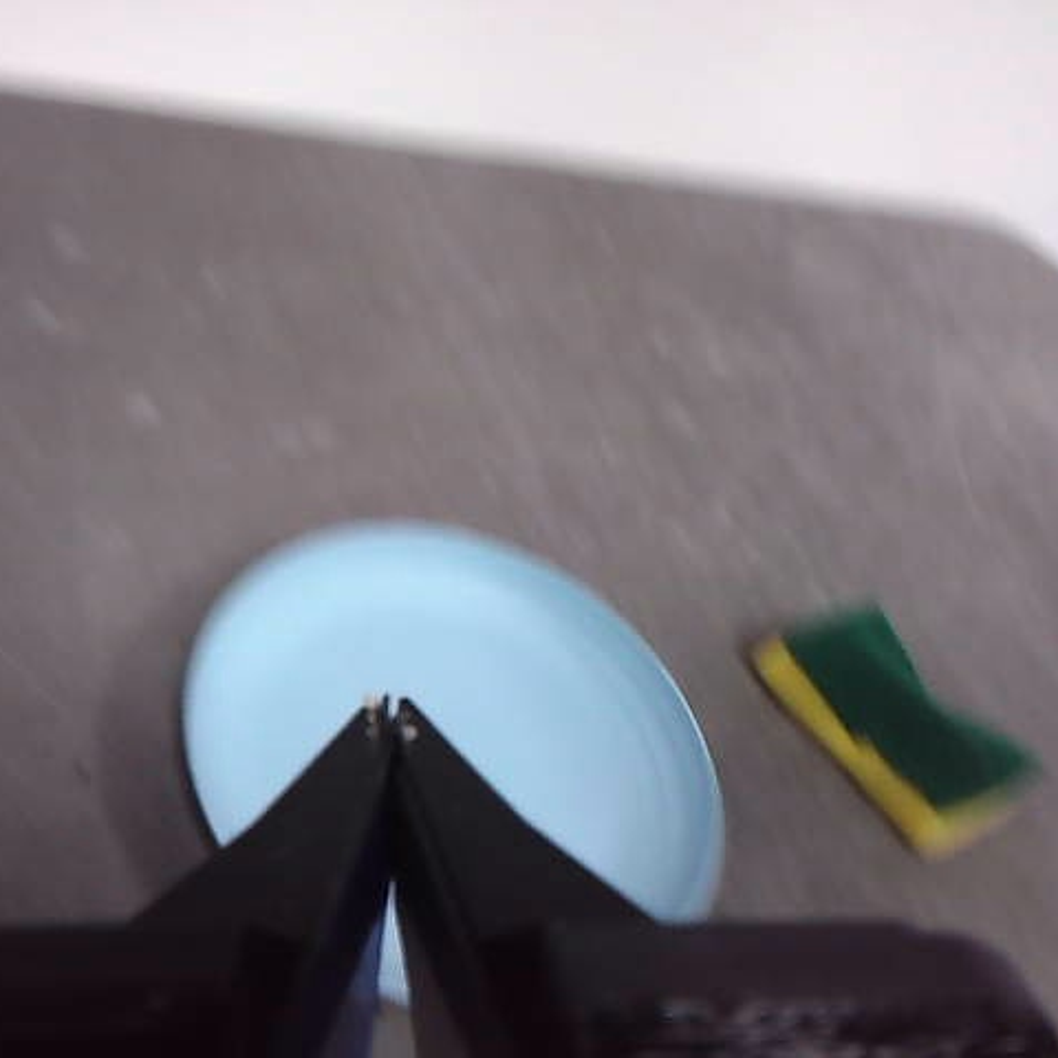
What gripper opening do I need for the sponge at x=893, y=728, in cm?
Best guess: 5.3 cm.

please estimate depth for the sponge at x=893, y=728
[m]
Looks like 0.433 m.

